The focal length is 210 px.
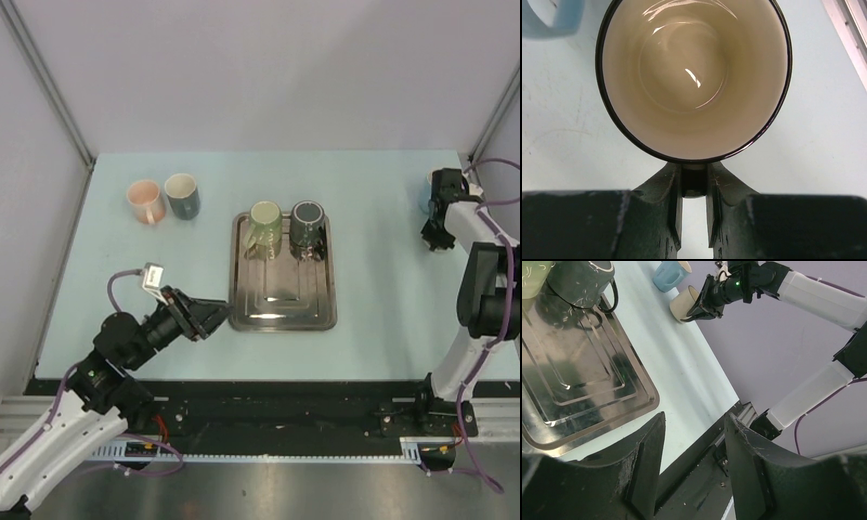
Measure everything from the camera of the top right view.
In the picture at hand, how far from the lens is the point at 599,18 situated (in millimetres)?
161

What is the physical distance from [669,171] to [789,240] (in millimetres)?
77

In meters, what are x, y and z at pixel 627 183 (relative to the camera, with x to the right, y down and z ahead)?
(-0.068, 0.051, 0.207)

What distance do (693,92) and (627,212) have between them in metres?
0.12

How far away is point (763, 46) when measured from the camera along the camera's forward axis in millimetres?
113

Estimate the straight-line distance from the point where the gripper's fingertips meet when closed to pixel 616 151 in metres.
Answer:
0.09

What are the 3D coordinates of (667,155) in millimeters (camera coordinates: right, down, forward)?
(-14, 12, 103)

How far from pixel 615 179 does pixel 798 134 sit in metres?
0.18

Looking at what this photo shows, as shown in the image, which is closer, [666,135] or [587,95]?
[666,135]

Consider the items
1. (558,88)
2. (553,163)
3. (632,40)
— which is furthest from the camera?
(553,163)

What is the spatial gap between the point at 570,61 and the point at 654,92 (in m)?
0.09

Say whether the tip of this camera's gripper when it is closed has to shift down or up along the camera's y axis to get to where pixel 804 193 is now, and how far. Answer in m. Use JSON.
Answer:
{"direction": "down", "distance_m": 0.049}

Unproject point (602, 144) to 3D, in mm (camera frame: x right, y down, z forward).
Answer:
(-87, 13, 194)

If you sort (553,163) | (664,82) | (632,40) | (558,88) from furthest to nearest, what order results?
(553,163)
(558,88)
(664,82)
(632,40)

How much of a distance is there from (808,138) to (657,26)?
16.9 centimetres

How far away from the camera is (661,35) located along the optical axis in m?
0.13

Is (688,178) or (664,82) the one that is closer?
(688,178)

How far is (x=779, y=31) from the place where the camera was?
0.333 ft

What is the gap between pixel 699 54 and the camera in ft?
0.47

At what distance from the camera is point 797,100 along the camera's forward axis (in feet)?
0.63

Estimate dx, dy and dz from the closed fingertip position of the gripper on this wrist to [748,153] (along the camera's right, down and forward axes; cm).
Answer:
(5.1, 0.5, 5.5)

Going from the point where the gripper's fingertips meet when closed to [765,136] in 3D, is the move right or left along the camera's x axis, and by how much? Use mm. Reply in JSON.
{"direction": "right", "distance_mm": 66}

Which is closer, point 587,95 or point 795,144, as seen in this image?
point 587,95

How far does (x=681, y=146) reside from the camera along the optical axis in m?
0.11

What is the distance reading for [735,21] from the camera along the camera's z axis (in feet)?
0.39

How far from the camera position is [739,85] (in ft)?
0.44
